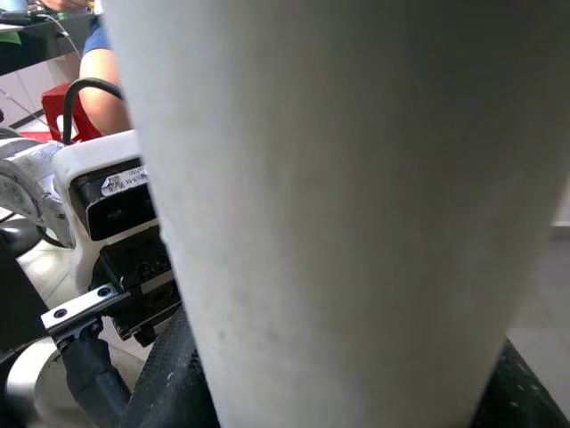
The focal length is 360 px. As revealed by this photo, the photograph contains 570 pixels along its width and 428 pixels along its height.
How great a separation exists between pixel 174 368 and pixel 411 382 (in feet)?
0.143

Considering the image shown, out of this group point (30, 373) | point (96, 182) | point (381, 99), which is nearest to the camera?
point (381, 99)

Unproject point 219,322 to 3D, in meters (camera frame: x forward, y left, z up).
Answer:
(0.065, 0.012, -0.020)

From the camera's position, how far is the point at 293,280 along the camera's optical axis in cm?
5.7

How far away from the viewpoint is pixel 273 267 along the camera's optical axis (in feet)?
0.186

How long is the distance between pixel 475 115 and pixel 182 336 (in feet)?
0.215

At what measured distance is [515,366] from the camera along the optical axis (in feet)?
0.231

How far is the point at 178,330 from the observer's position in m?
0.074

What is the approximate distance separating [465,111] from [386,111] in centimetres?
1.1

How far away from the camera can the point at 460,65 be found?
0.049 metres

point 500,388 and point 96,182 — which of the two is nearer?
point 500,388

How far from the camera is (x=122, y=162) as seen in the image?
142 millimetres

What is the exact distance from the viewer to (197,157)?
0.055 meters

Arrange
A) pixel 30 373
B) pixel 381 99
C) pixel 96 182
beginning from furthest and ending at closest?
pixel 30 373 → pixel 96 182 → pixel 381 99

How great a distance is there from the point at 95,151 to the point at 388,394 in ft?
0.436

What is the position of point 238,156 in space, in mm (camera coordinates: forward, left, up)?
(53, 7, 8)

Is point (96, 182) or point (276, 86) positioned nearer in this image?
point (276, 86)

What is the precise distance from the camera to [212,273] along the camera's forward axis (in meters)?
0.062

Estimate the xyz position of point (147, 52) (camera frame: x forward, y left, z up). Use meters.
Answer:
(0.057, 0.022, 0.025)

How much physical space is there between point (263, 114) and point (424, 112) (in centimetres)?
2.2

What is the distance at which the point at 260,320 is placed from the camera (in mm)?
61

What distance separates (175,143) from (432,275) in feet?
0.153
